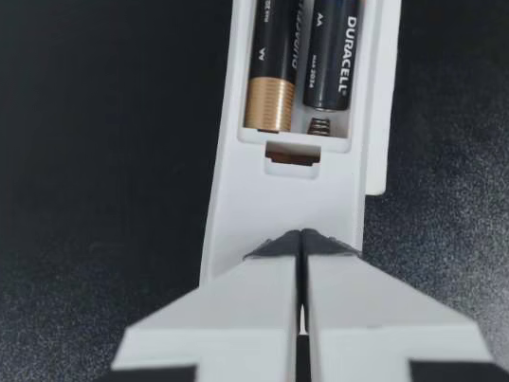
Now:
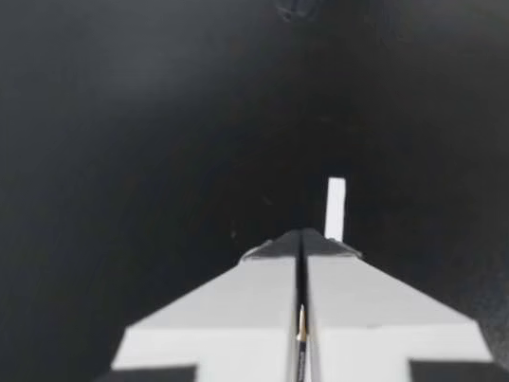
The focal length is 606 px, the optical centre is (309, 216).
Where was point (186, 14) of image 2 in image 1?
out of view
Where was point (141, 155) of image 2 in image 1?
out of view
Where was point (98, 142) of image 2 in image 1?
out of view
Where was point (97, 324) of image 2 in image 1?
[29, 6]
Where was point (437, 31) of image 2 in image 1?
out of view
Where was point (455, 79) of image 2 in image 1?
out of view
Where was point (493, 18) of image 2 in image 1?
out of view
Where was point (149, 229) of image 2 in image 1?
out of view
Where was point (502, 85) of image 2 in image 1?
out of view
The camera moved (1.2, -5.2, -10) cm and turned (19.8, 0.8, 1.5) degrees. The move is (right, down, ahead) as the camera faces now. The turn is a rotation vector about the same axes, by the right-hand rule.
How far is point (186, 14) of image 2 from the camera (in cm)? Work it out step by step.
In image 1: out of view, so can't triangulate
Depth ≈ 39.1 cm
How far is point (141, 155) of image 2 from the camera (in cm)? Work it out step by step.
In image 1: out of view, so can't triangulate
Depth ≈ 35.1 cm
